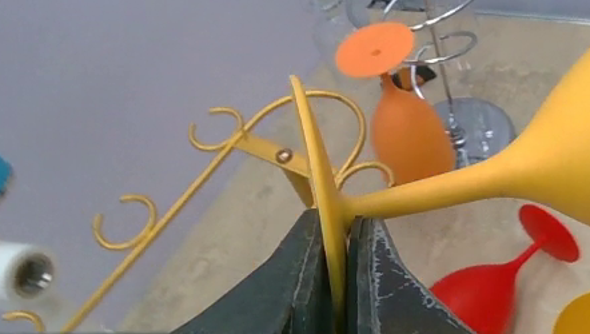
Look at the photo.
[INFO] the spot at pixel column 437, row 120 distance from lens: 0.571 m.
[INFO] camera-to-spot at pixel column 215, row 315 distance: 0.086 m.
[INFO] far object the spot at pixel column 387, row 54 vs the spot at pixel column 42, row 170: The spot at pixel column 42, row 170.
